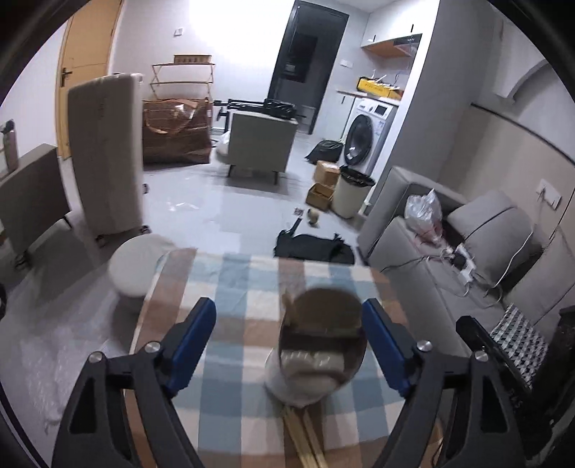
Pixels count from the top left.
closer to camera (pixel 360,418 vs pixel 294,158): Pixel 360,418
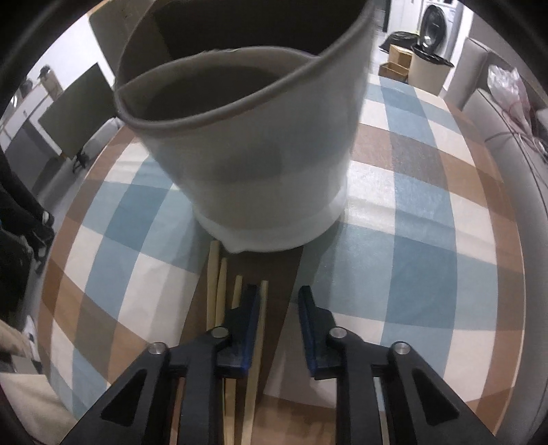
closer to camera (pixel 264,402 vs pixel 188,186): Pixel 188,186
